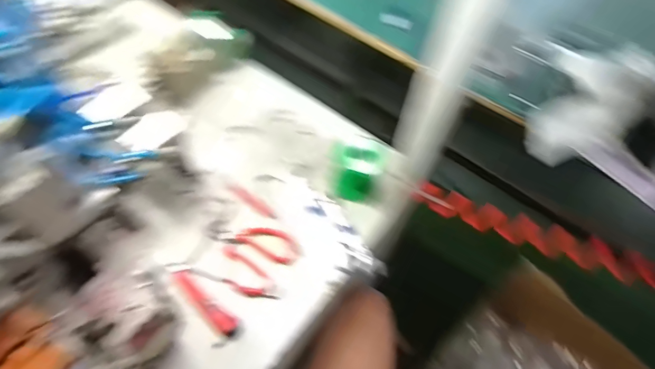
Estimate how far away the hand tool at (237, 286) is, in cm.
54.6
